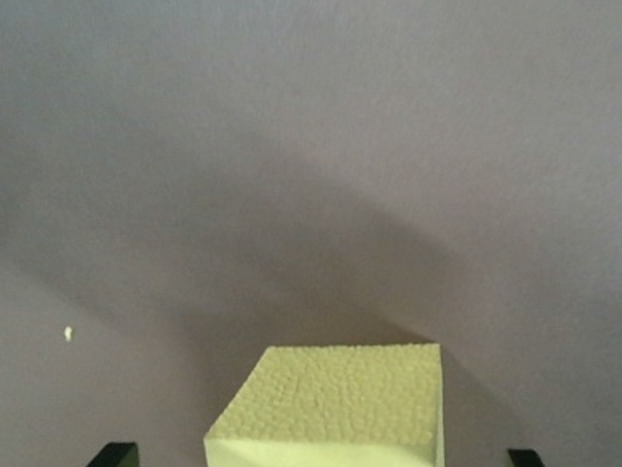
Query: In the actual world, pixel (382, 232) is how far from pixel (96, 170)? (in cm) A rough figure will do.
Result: 10 cm
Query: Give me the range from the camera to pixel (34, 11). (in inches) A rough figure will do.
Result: 8 in
